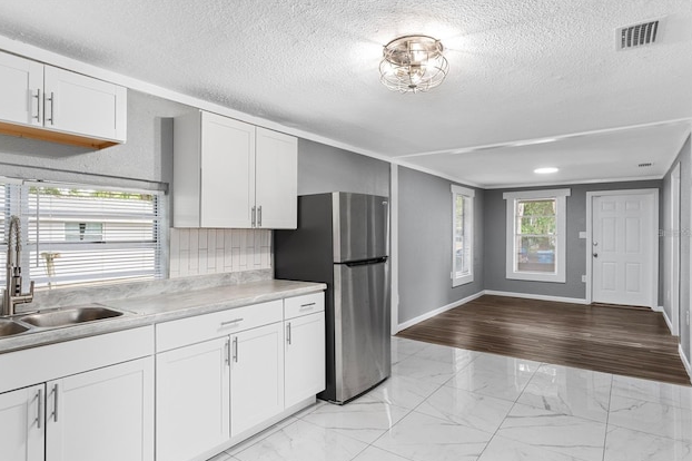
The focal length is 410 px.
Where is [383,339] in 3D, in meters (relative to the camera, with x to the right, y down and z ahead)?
(0.32, 0.94, 3.56)

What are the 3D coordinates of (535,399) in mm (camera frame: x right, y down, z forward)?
(1480, 1316, 3222)

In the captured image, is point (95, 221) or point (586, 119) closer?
point (95, 221)

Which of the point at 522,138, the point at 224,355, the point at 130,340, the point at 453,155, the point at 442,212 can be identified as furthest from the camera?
the point at 442,212

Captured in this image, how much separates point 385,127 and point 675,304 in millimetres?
4101

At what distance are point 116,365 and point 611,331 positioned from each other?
5.63 metres

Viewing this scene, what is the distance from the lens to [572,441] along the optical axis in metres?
2.58

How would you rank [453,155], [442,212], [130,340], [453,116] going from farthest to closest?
[442,212], [453,155], [453,116], [130,340]

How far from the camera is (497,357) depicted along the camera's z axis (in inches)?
168

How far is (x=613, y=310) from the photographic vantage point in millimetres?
6673

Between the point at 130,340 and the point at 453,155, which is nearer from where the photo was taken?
the point at 130,340

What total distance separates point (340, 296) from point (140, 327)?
148 cm

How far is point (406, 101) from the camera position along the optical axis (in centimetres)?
304

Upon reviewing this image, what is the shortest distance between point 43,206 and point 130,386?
1.14 meters

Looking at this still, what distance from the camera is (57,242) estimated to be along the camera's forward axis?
233cm

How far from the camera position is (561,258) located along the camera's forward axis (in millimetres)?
7447

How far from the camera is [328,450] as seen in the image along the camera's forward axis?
8.10ft

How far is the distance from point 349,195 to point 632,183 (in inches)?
234

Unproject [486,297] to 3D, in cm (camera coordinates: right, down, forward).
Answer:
(267, 128, 784)

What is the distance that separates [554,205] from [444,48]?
638 cm

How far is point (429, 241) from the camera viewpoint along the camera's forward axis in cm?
618

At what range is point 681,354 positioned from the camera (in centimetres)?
419

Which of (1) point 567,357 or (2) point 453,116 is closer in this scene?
(2) point 453,116
